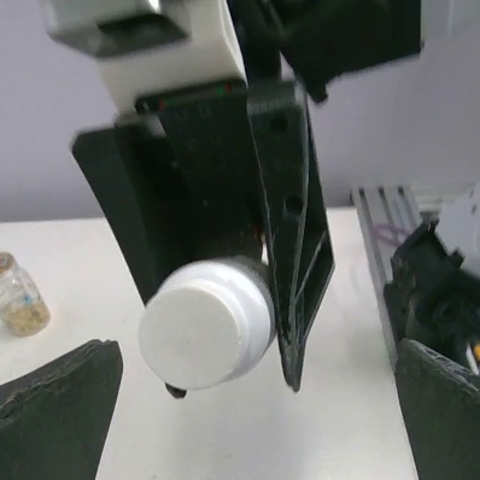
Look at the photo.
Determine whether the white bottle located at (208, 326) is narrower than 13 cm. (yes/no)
yes

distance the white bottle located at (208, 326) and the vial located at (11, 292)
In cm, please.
43.1 cm

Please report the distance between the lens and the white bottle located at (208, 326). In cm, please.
16.9 cm

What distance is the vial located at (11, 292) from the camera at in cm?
51.8 cm

